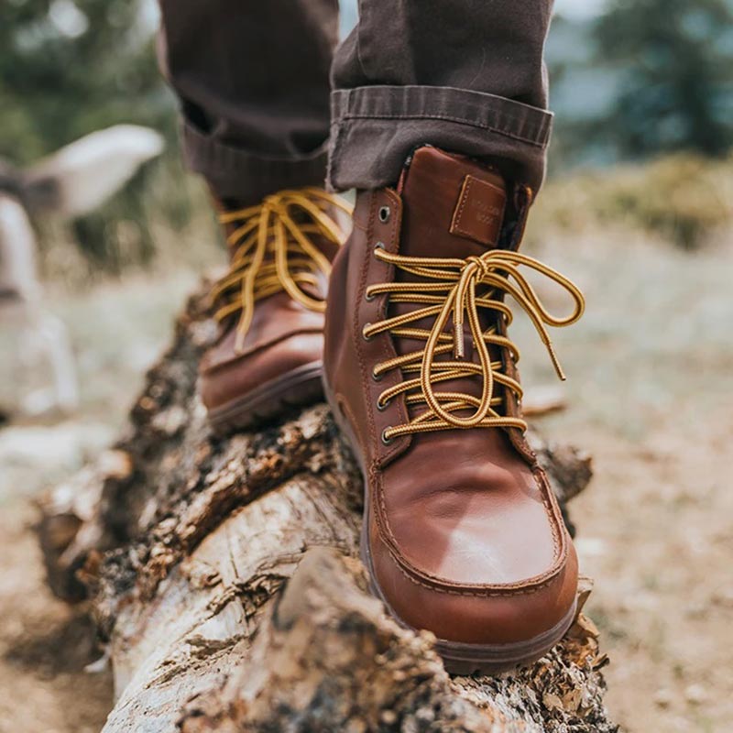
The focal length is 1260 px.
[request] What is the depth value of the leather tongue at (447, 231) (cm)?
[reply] 74.5 centimetres.
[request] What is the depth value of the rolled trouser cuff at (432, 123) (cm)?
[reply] 73.2 centimetres.
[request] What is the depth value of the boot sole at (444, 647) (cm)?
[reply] 66.6 centimetres.
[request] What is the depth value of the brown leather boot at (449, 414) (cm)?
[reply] 72.3 centimetres.
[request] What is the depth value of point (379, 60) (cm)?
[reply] 74.9 centimetres.
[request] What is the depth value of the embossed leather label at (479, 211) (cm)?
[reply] 74.1 centimetres.
